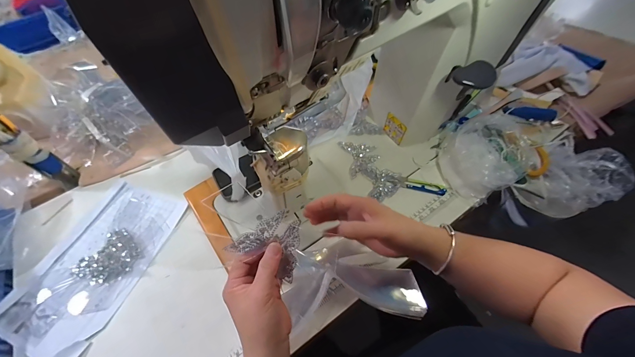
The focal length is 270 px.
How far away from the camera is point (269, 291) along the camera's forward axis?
0.293 metres

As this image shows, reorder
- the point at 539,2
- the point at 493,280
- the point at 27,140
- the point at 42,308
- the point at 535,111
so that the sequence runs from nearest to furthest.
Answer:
the point at 493,280 < the point at 539,2 < the point at 42,308 < the point at 27,140 < the point at 535,111

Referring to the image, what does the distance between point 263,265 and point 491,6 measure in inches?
14.96

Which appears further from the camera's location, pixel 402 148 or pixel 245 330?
pixel 402 148

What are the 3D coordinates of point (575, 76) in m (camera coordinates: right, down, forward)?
(0.584, -0.230, 0.619)

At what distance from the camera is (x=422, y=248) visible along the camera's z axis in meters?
0.322

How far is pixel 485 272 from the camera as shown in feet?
1.108

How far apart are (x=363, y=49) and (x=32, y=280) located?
63.9 cm

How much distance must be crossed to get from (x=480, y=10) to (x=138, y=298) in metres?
0.617

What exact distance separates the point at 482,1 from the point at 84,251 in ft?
2.328

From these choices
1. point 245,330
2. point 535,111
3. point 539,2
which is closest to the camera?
point 245,330

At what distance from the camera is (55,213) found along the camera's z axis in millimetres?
549

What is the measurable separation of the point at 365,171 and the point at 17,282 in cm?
64.9

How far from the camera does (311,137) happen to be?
562mm

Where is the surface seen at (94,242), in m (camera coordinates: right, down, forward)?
(-0.411, 0.118, 0.504)

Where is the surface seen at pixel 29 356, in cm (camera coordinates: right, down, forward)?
(-42.1, 26.1, 40.1)

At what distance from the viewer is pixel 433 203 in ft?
1.622

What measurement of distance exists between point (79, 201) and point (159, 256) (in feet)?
0.785

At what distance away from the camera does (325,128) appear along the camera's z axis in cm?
57.5

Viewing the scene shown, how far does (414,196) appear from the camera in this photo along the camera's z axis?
500mm

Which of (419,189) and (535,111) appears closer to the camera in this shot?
(419,189)

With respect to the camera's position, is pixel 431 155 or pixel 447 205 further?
pixel 431 155

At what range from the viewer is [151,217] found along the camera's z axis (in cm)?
52.6
